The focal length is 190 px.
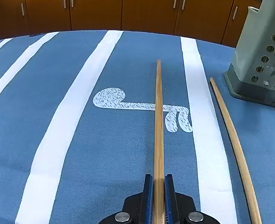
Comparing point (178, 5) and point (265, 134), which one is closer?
point (265, 134)

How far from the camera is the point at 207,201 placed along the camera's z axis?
0.115 metres

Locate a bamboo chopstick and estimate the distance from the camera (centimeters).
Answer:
(158, 119), 16.6 centimeters

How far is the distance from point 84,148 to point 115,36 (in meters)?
0.224

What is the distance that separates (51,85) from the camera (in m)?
0.203

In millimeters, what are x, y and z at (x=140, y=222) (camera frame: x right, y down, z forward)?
(0, 46, 70)

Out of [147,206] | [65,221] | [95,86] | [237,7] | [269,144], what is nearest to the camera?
[147,206]

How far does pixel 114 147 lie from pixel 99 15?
127.6cm

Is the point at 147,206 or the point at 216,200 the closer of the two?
the point at 147,206

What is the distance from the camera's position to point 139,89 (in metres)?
0.202

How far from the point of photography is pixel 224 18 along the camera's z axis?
44.30 inches

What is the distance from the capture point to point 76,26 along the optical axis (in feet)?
4.052

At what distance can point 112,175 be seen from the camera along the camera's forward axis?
0.129 meters

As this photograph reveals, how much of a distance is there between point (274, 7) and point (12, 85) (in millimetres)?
308

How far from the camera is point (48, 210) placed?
0.106 m

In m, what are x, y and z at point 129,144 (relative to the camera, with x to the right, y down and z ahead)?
(-0.007, 0.026, 0.150)

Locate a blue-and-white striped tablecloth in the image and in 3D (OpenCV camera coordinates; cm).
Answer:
(68, 134), at (-6.0, 1.8, 15.4)

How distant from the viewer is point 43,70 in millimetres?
227

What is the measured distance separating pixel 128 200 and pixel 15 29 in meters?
1.668
